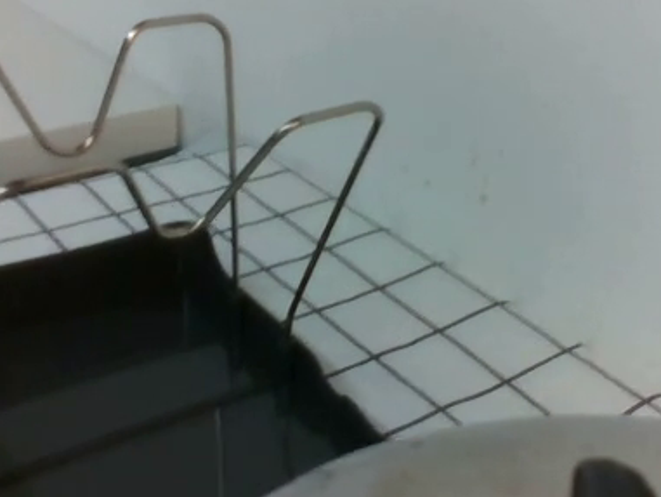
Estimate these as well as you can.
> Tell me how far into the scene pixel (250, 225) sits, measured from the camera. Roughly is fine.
66 centimetres
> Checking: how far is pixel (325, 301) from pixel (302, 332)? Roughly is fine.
4 centimetres
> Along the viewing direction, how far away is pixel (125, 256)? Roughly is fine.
55 centimetres
